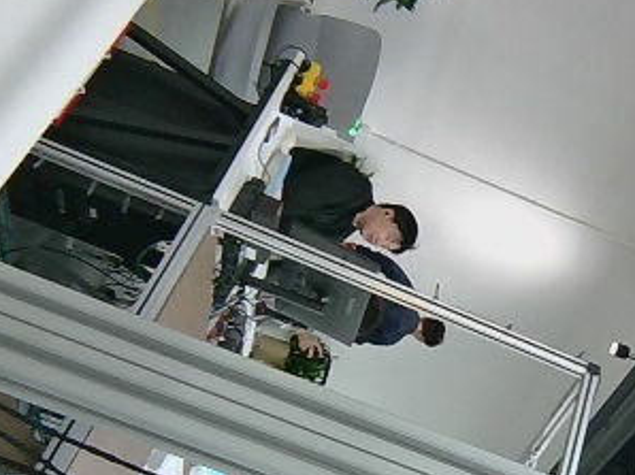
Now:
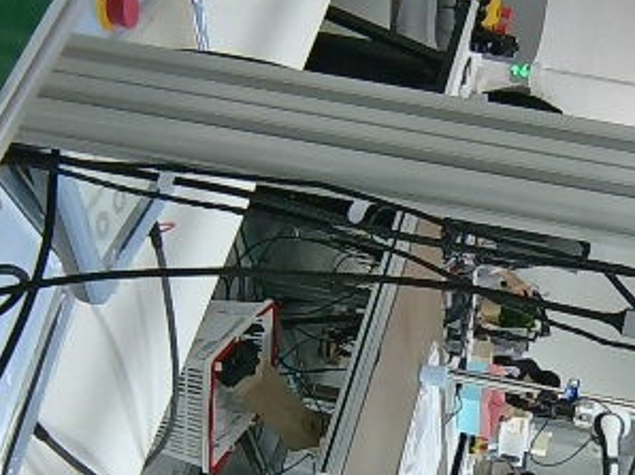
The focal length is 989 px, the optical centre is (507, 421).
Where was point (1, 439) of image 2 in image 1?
out of view
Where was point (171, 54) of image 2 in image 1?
out of view
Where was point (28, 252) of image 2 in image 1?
out of view
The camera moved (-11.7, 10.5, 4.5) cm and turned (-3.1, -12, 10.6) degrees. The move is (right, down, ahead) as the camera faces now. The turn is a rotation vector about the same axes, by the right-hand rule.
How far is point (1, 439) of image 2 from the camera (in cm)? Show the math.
Same point in image 1: out of view, so can't triangulate
Depth ≈ 77.9 cm
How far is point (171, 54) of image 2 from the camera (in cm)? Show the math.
Same point in image 1: out of view, so can't triangulate
Depth ≈ 51.5 cm
